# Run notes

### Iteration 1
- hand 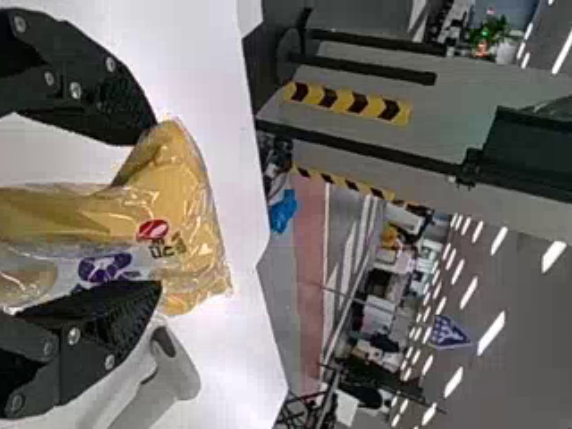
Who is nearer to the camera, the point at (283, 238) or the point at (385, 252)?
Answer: the point at (283, 238)
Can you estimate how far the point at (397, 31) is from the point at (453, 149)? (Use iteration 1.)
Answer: 3.80 m
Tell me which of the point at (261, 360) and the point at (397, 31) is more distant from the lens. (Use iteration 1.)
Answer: the point at (397, 31)

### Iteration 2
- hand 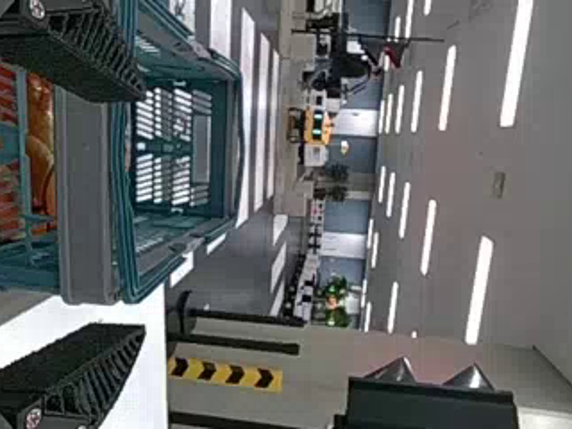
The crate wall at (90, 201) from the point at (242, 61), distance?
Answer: 4.03 m
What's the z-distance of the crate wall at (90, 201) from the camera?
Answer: 0.24 m
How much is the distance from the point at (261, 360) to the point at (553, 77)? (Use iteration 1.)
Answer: 2.49 m

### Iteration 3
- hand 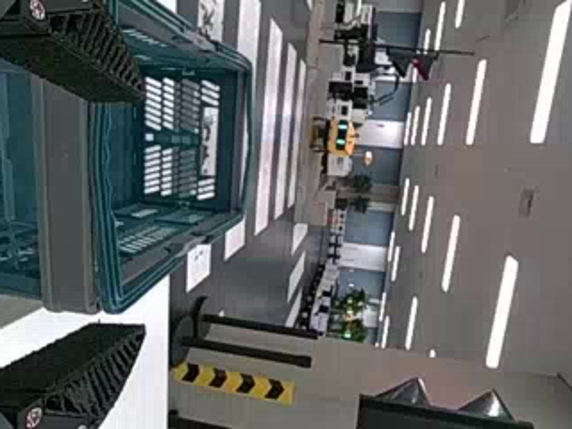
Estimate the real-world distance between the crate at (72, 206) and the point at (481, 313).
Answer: 5.13 m
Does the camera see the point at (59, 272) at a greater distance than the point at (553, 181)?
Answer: no
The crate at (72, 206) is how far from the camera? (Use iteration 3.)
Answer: 0.23 m
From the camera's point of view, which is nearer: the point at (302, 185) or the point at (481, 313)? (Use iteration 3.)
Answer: the point at (481, 313)

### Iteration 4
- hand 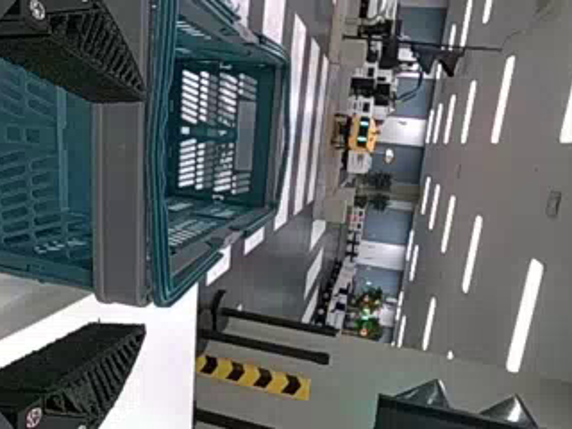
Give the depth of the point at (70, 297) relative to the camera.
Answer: 0.35 m
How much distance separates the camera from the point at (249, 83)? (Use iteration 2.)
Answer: 4.29 m
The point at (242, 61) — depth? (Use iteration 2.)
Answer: 3.94 m

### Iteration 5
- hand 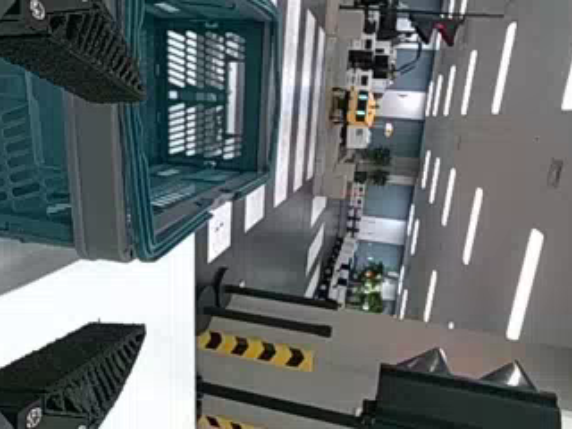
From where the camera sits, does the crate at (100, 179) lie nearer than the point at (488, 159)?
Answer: yes
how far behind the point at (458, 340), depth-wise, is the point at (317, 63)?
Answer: 2.66 m
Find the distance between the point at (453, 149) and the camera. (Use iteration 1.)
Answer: 2.24 m
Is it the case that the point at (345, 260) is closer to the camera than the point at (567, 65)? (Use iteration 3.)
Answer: no
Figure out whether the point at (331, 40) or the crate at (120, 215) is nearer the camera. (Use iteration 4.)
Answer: the crate at (120, 215)
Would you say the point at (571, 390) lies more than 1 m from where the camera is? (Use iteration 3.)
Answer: yes
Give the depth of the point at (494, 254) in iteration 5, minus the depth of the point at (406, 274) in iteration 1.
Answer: -6.00 m
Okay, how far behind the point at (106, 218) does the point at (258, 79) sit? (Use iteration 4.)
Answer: 0.25 m
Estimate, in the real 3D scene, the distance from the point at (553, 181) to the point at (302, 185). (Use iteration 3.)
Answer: 4.00 m
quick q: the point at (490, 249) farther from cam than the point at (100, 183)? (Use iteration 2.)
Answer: yes
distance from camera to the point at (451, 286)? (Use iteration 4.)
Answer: 7.07 m
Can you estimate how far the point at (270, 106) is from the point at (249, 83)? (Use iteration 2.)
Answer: 1.39 m
